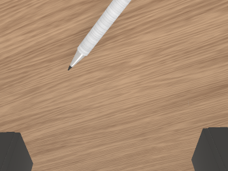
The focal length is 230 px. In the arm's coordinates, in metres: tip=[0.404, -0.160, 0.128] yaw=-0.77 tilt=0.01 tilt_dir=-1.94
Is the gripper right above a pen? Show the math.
Pen: at (105, 21)
Spot straight below the gripper: (108, 27)
Gap right in the image ≈ -0.002 m
Gap up in the image ≈ 0.009 m
Image right, in the arm's axes = (cos(yaw), sin(yaw)) = (cos(-0.77), sin(-0.77)) = (0.718, -0.696)
Image up, in the arm's axes = (-sin(yaw), cos(yaw)) = (0.696, 0.718)
Move = gap right * image right + gap up * image up = -0.002 * (0.718, -0.696) + 0.009 * (0.696, 0.718) = (0.005, 0.008) m
Target = tip + move = (0.404, -0.160) + (0.005, 0.008) = (0.409, -0.152) m
Length of the move = sqrt(0.005^2 + 0.008^2) = 0.009 m
Lined up (within 0.02 m)? 0.009 < 0.02, so yes
